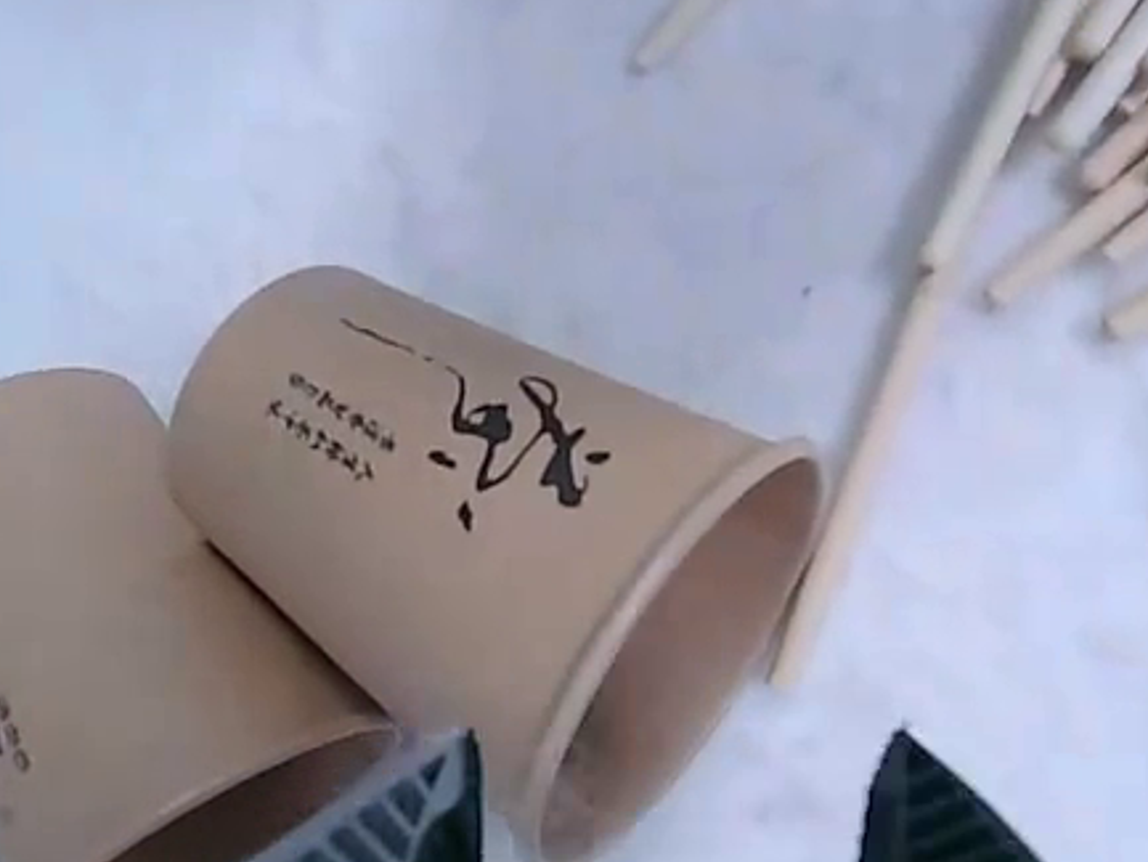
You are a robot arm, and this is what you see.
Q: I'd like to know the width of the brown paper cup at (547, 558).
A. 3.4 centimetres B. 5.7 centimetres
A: B.
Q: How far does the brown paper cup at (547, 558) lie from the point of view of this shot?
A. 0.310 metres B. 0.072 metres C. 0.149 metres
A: C.
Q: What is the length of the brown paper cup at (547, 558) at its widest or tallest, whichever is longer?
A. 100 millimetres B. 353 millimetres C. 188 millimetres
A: A.
